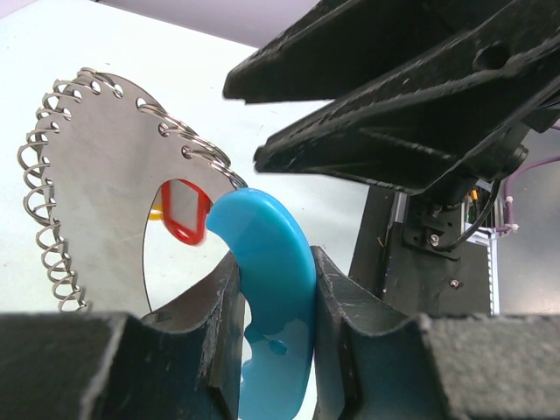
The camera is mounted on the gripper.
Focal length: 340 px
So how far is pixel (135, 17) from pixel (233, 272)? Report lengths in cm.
Roughly 74.1 centimetres in a straight line.
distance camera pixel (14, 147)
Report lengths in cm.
Maybe 44.0 centimetres.
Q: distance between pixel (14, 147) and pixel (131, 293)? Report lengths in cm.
approx 41.5 centimetres
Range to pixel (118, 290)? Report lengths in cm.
About 15.9 centimetres from the camera.
